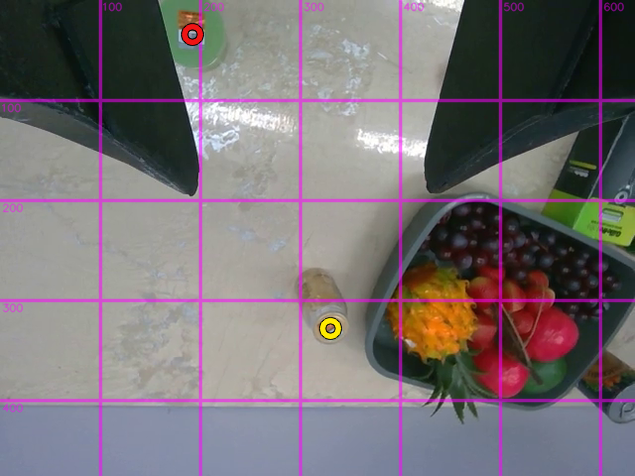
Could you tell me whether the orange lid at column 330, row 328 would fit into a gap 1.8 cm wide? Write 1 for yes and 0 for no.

0

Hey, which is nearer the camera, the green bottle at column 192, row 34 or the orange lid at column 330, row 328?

the green bottle

